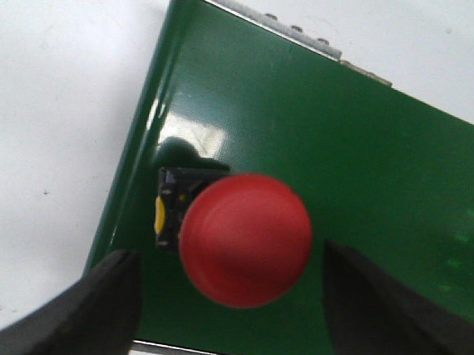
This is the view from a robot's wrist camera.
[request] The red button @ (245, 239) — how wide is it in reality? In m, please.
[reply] Just about 0.040 metres.
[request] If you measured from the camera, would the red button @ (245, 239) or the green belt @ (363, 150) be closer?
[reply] The red button is closest.
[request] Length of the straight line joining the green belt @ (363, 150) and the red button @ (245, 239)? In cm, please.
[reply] It's about 10.9 centimetres.
